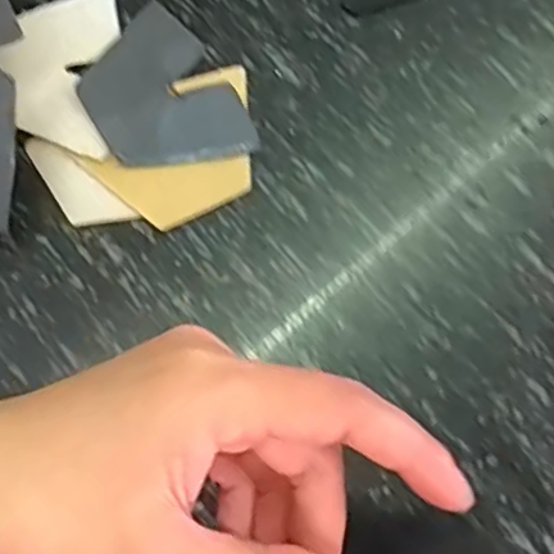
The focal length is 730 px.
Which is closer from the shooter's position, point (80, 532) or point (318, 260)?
point (80, 532)

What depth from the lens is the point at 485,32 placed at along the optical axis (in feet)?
1.096

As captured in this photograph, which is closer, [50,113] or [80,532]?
[80,532]

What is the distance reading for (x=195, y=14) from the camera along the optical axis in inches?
12.72

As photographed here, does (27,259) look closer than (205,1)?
Yes

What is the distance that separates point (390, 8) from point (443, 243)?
0.114m

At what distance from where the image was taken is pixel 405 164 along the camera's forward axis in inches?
12.28

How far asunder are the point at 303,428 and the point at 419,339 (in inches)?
4.41

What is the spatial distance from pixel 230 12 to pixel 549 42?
5.70 inches

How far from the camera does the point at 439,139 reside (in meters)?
0.316

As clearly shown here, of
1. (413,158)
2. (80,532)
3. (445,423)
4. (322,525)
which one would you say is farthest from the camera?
(413,158)

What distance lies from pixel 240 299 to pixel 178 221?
40mm

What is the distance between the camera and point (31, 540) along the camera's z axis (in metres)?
0.181

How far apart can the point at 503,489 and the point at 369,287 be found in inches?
3.45

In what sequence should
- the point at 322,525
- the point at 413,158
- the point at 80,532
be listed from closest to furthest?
the point at 80,532, the point at 322,525, the point at 413,158

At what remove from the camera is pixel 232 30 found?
0.323 metres

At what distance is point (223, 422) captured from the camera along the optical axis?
185 mm

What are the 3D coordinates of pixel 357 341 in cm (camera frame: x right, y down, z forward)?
(3.1, 2.5, 28.8)

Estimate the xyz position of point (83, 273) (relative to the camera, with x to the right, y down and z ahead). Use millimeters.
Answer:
(-77, -1, 285)

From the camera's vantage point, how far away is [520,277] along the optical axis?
30.1cm

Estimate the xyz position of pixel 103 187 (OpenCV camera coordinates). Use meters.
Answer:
(-0.071, -0.037, 0.294)

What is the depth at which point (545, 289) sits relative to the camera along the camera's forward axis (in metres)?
0.301

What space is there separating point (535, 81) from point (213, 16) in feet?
0.479
